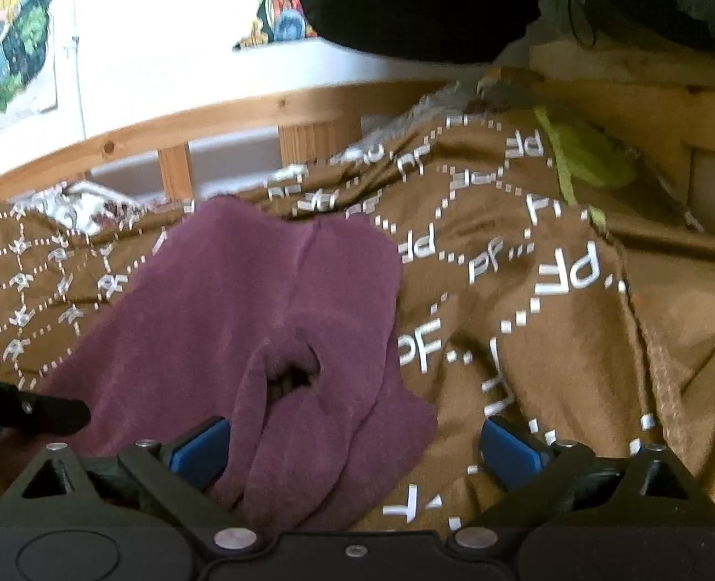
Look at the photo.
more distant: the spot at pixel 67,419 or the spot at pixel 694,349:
the spot at pixel 67,419
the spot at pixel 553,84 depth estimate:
46.0cm
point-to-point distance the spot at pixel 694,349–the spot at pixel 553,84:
47.8cm
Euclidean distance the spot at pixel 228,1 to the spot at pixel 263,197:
41.5cm
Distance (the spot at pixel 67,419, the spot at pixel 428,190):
28.9cm
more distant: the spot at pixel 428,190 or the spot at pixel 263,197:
the spot at pixel 263,197
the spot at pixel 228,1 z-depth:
51.4cm
